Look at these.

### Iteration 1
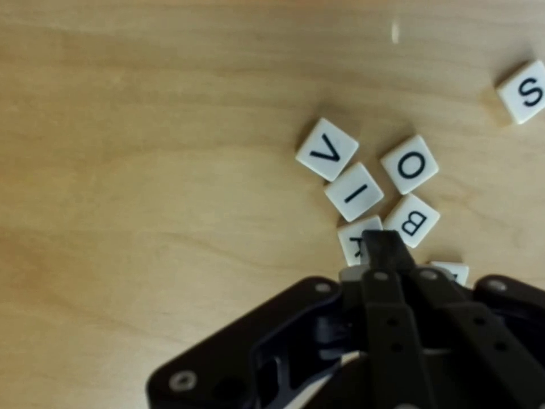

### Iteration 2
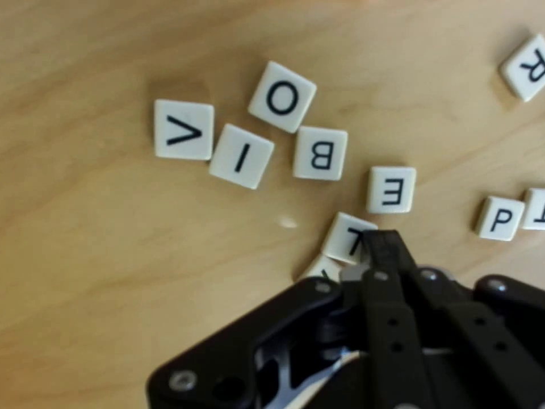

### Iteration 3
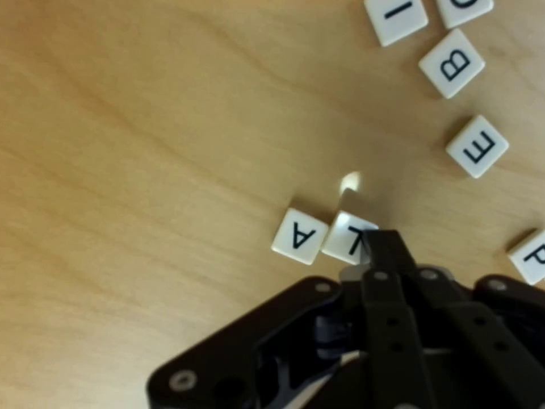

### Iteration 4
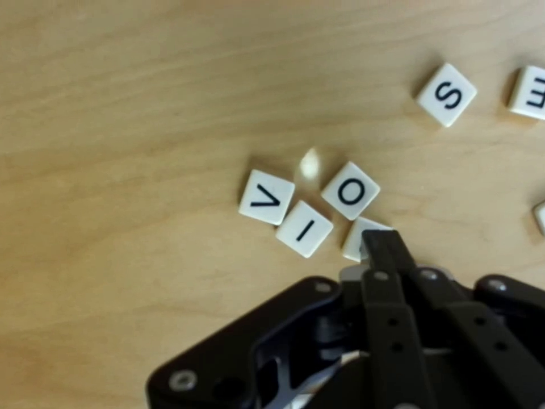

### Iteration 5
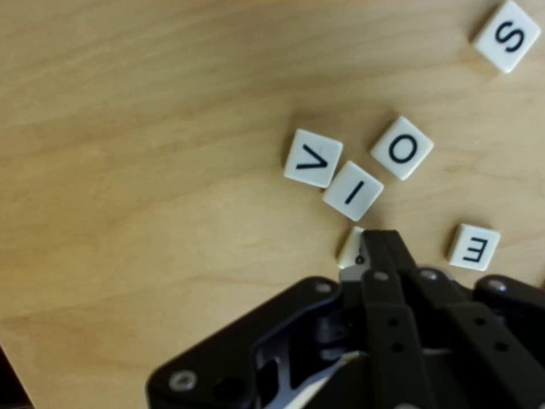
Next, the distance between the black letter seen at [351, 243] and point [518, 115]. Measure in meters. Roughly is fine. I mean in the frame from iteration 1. 0.08
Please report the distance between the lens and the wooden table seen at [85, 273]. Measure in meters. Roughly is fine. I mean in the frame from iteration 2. 0.16
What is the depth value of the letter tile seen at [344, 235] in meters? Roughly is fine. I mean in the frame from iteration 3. 0.17
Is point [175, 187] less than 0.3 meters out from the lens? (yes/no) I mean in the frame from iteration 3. Yes
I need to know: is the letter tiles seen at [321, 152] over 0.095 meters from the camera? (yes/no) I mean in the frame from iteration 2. Yes
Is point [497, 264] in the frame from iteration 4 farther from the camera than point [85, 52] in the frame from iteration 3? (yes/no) Yes
